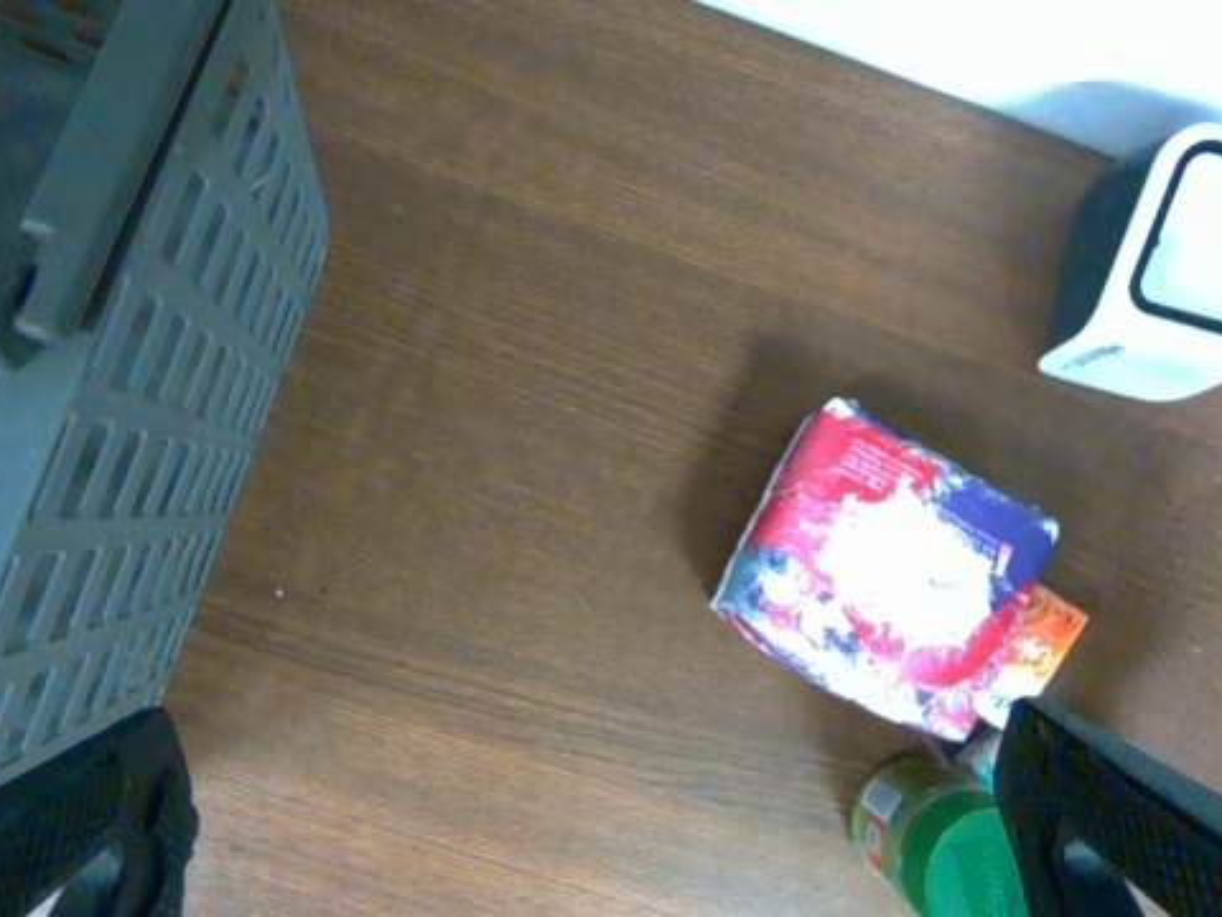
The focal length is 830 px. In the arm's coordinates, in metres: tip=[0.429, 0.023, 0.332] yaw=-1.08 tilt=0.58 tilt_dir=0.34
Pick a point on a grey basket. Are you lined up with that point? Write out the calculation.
Grey basket: at (100, 559)
Going straight down, the gripper lands at: (531, 597)
Offset right in the image ≈ -0.130 m
Offset up in the image ≈ 0.020 m
Image right, in the arm's axes = (cos(yaw), sin(yaw)) = (cos(-1.08), sin(-1.08)) = (0.471, -0.882)
Image up, in the arm's axes = (-sin(yaw), cos(yaw)) = (0.882, 0.471)
Move = offset right × image right + offset up × image up = -0.130 × (0.471, -0.882) + 0.020 × (0.882, 0.471) = (-0.044, 0.124) m
New position = tip + move = (0.429, 0.023) + (-0.044, 0.124) = (0.385, 0.147) m
Distance to move = √((-0.044)² + 0.124²) = 0.132 m
Lined up (within 0.02 m)? 0.132 ≥ 0.02, so no
